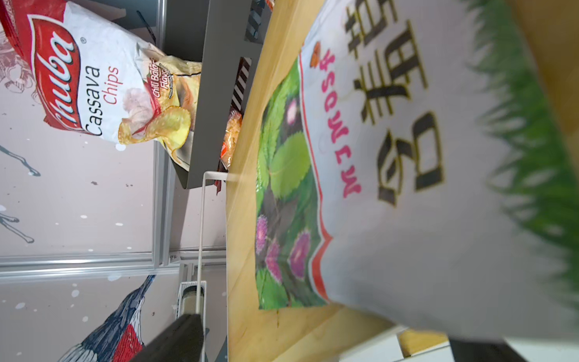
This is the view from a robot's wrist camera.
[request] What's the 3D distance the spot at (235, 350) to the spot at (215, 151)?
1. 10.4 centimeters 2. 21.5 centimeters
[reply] 2
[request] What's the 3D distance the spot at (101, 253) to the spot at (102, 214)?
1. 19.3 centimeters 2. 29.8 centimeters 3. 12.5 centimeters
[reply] 3
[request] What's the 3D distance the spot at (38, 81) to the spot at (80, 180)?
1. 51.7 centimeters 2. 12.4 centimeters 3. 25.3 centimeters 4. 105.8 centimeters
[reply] 3
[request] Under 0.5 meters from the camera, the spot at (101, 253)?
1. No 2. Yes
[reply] 1
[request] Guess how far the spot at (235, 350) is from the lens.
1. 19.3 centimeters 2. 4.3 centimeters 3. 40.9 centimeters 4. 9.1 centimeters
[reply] 1
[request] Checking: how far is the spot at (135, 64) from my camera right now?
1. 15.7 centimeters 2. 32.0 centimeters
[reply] 2
